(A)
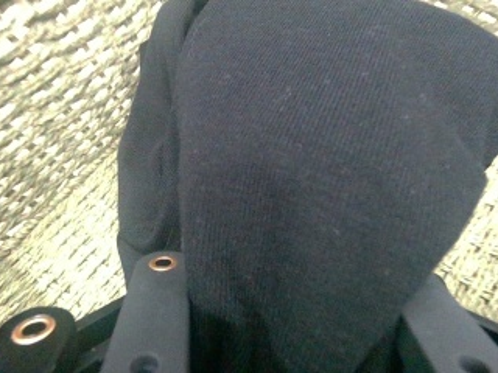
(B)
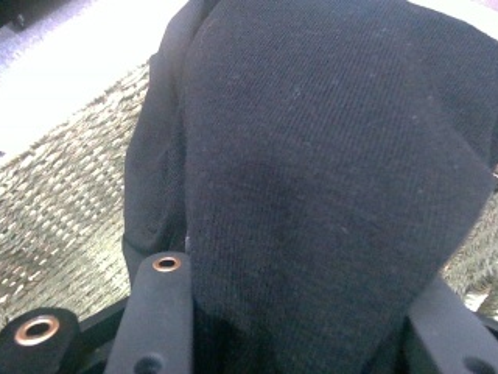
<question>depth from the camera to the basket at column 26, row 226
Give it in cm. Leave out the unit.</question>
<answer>23.7</answer>
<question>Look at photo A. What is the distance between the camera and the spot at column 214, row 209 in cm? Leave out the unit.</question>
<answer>6.6</answer>
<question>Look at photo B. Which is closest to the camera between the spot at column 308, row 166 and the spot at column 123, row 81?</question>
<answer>spot at column 308, row 166</answer>
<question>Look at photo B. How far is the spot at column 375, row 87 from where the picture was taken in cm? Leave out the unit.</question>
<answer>6.8</answer>
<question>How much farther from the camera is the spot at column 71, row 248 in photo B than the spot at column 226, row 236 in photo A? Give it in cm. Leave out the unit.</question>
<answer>22.4</answer>
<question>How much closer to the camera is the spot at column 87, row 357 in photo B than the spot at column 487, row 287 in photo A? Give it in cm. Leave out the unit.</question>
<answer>12.7</answer>
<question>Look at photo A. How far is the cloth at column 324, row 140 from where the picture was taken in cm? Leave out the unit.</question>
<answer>6.3</answer>
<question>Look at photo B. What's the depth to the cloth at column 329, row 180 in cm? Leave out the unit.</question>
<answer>6.2</answer>
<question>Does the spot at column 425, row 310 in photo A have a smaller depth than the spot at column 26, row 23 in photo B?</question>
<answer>Yep</answer>
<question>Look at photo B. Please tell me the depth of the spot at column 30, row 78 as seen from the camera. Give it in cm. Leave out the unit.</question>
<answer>40.1</answer>
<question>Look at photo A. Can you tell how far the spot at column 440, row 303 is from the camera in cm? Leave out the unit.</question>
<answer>6.7</answer>
